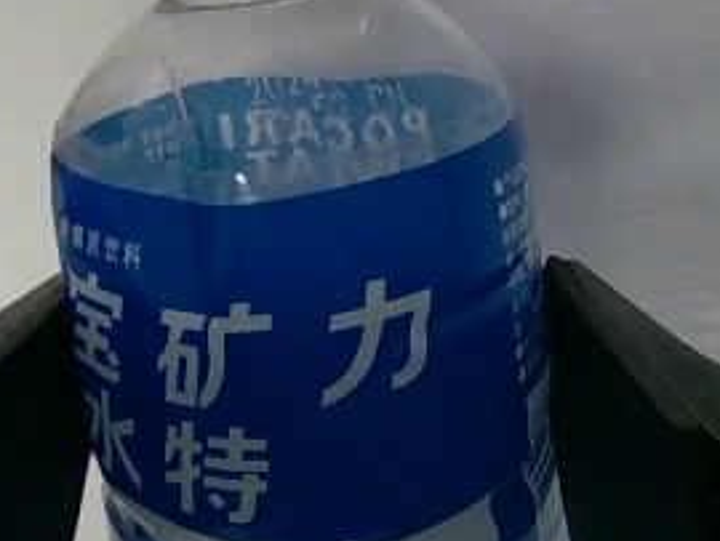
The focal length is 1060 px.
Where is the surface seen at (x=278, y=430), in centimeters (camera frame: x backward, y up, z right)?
(-11.3, -1.7, -0.9)

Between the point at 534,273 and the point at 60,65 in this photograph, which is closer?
the point at 534,273

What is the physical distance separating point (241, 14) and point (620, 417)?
0.059 m

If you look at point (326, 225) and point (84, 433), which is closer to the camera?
point (326, 225)

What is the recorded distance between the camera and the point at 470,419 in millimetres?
119

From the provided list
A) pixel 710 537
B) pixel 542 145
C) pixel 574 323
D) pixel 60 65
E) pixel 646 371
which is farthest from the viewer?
pixel 60 65

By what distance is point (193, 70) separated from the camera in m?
0.114

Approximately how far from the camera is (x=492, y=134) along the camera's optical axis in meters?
0.118

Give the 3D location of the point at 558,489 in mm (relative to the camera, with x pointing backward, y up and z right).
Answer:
(-142, -28, 26)

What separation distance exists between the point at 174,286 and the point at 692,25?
0.380 ft

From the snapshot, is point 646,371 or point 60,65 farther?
point 60,65

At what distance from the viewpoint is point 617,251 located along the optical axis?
0.206 m

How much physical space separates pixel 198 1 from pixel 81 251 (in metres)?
0.031

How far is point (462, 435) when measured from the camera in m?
0.119

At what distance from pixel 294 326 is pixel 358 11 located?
0.124 feet

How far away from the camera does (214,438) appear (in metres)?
0.115

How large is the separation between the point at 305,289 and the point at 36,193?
15.8 centimetres

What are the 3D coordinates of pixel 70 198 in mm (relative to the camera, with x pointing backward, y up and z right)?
(-119, 8, -33)

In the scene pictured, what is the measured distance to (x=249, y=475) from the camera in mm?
116

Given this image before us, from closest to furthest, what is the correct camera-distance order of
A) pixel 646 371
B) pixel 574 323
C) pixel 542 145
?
pixel 646 371, pixel 574 323, pixel 542 145

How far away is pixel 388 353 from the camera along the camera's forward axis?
4.40 inches

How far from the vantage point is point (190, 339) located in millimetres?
111
